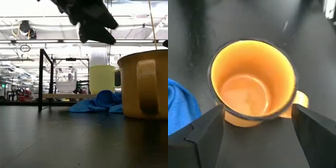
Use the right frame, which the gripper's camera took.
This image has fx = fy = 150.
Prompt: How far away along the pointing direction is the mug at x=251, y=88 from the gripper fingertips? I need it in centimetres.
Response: 15.4 centimetres along the approach axis.

